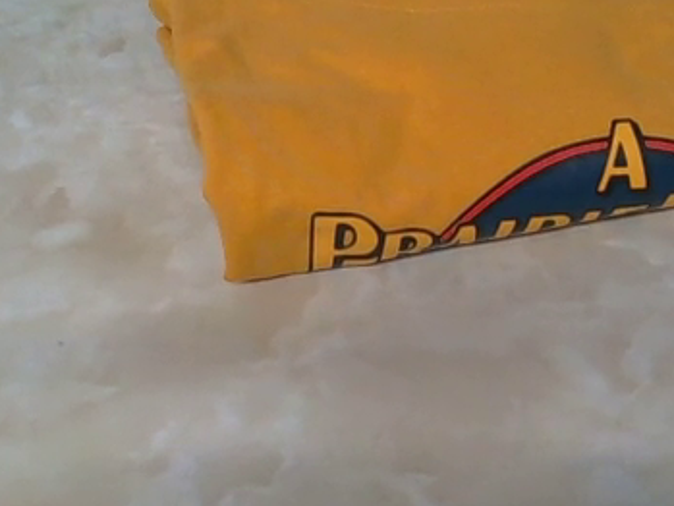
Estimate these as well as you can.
Q1. Say which is nearer to the lens: the spot at (60, 439) or the spot at (8, 58).
A: the spot at (8, 58) B: the spot at (60, 439)
A1. B

Q2. Estimate how far from the lens the spot at (259, 14) is.
A: 28.6 centimetres B: 56.9 centimetres C: 113.4 centimetres D: 225.8 centimetres
A2. A

Q3. Compared with the spot at (450, 495), is the spot at (671, 342) closer to the camera?
A: No B: Yes
A3. A

Q4. What distance separates the spot at (431, 400) from the camera?
A: 31.4 centimetres B: 21.1 centimetres
A4. B

Q5. From where this photo was taken, how far away is the spot at (72, 360)?
A: 23.2 centimetres B: 10.7 centimetres C: 15.7 centimetres
A5. A

